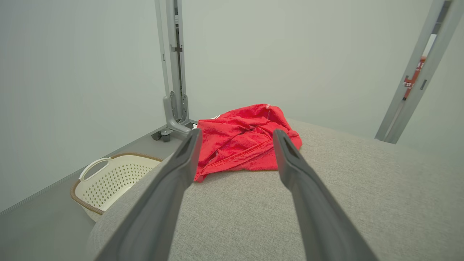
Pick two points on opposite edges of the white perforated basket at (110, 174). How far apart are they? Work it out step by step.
True size ≈ 24.8 cm
Endpoints: (79, 204), (135, 153)
Size in the image = √((135 - 79)² + (204 - 153)²) = 76 px
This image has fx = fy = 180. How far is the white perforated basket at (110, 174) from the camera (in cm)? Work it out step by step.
Distance from the camera = focal length × true size / size in the image = 180 × 24.8 / 76 = 58.7 cm
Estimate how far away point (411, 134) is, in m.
0.639
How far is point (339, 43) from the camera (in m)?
0.646
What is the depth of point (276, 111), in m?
0.400
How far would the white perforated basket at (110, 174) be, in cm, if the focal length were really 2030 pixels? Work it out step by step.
Distance from the camera = focal length × true size / size in the image = 2030 × 24.8 / 76 = 662.4 cm
